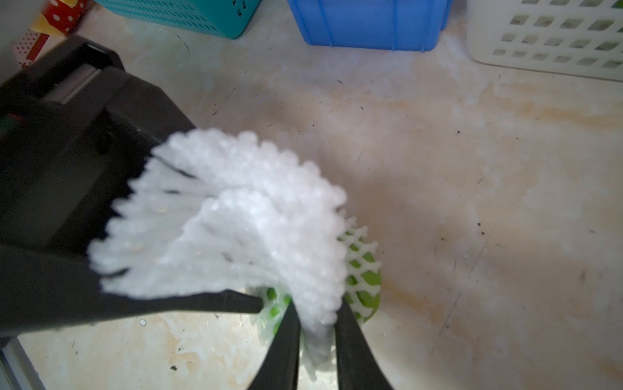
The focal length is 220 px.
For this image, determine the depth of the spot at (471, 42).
About 0.151 m.

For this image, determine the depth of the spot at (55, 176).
About 0.066 m.

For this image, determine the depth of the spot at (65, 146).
About 0.067 m.

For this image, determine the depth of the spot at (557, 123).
About 0.141 m.

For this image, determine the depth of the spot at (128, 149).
About 0.089 m.

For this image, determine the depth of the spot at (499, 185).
About 0.142 m.

